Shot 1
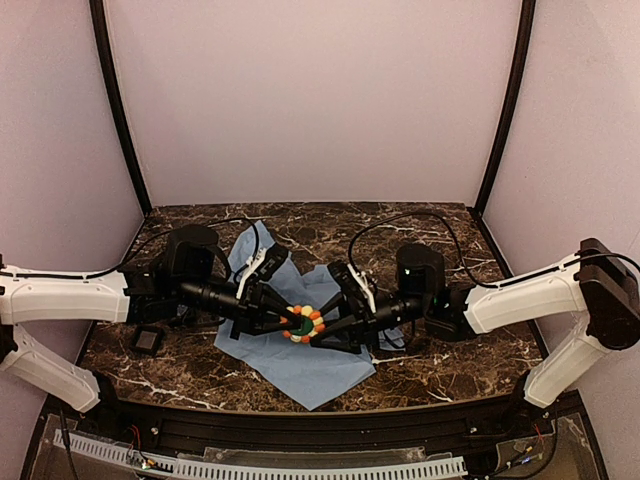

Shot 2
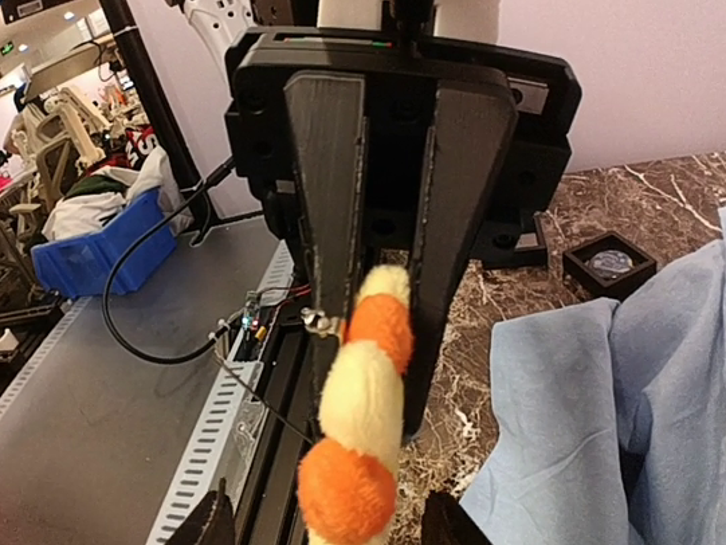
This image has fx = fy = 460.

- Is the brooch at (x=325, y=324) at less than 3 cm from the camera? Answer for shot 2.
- no
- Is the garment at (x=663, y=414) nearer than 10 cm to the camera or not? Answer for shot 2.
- no
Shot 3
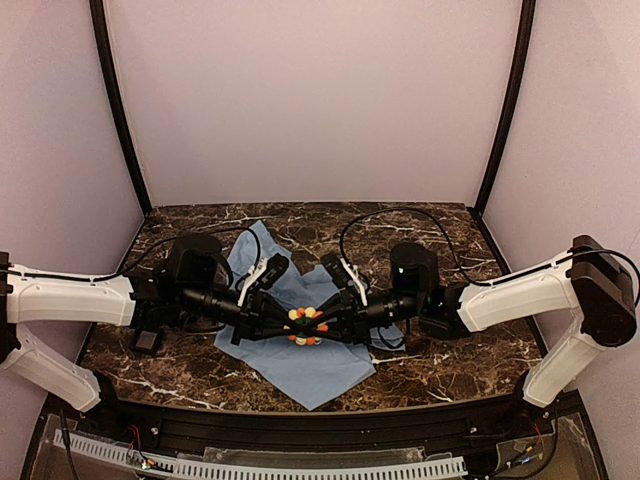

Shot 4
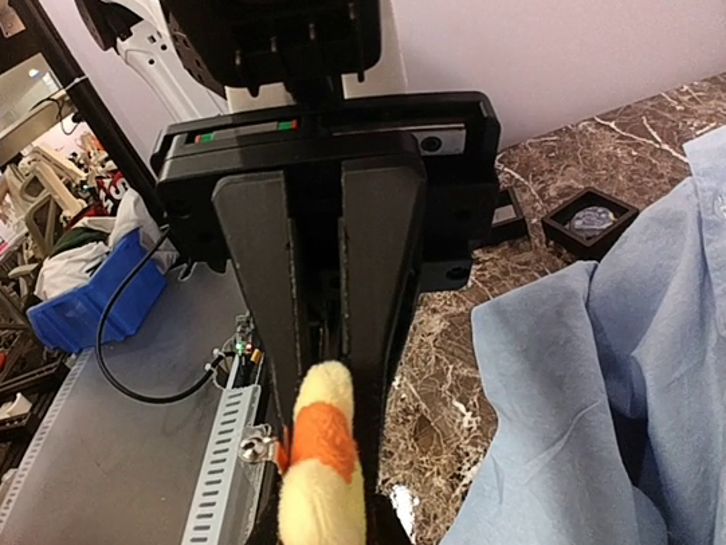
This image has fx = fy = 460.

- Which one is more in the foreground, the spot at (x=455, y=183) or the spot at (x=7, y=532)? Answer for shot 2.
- It looks like the spot at (x=455, y=183) is nearer.
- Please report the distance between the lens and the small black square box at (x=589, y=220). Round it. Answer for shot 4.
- I'd say 39 cm.
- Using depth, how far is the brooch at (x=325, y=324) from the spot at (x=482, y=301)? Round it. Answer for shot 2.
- Roughly 36 cm.
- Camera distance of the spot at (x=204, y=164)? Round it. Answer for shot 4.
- It's 11 cm away.
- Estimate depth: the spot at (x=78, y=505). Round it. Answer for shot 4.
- It's about 38 cm away.
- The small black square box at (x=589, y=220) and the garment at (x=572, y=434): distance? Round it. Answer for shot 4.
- roughly 26 cm
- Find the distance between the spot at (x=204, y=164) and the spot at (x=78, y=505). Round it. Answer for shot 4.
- Roughly 47 cm in a straight line.
